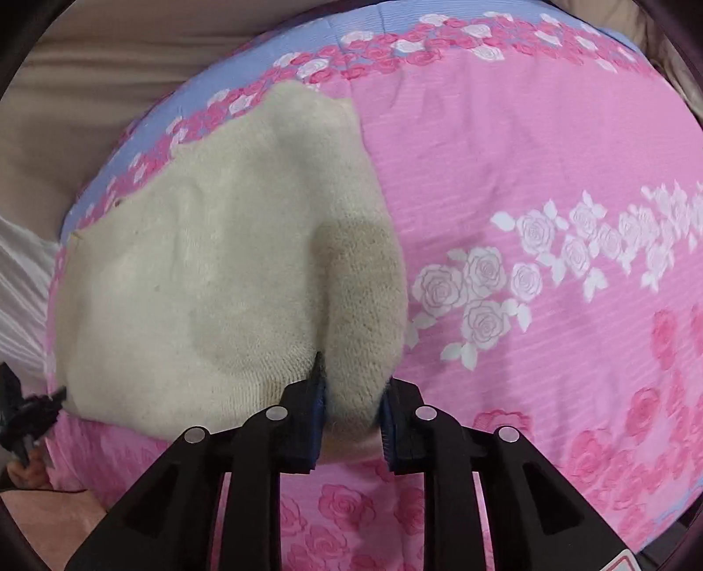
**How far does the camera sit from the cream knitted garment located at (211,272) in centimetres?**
16.2 centimeters

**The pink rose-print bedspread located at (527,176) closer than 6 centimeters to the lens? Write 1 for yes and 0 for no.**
0

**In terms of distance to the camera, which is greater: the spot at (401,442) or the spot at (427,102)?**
the spot at (427,102)

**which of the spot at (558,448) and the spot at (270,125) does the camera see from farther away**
the spot at (270,125)

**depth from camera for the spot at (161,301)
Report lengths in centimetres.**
16.7 centimeters

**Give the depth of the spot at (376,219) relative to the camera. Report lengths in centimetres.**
12.6 centimeters

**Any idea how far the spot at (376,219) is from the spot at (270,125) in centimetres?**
12.7 centimeters

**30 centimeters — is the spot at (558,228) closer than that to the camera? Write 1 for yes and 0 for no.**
1

